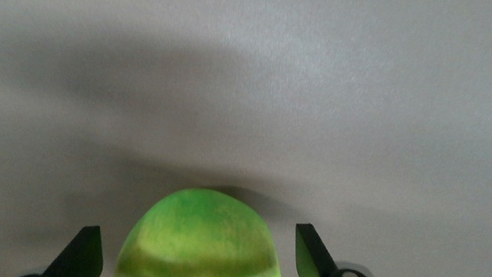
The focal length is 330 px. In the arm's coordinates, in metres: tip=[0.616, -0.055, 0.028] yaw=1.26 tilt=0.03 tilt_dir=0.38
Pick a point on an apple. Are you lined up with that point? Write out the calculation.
Apple: at (196, 262)
Going straight down, the gripper lands at: (198, 231)
Error right in the picture ≈ 0.000 m
Error up in the picture ≈ 0.001 m
Picture right, in the arm's axes = (cos(yaw), sin(yaw)) = (cos(1.26), sin(1.26)) = (0.306, 0.952)
Picture up, in the arm's axes = (-sin(yaw), cos(yaw)) = (-0.952, 0.306)
Move = error right · picture right + error up · picture up = 0.000 · (0.306, 0.952) + 0.001 · (-0.952, 0.306) = (-0.001, 0.000) m
New position = tip + move = (0.616, -0.055) + (-0.001, 0.000) = (0.615, -0.055) m
Length of the move = √((-0.001)² + 0.000²) = 0.001 m
Lined up (within 0.02 m)? 0.001 < 0.02, so yes
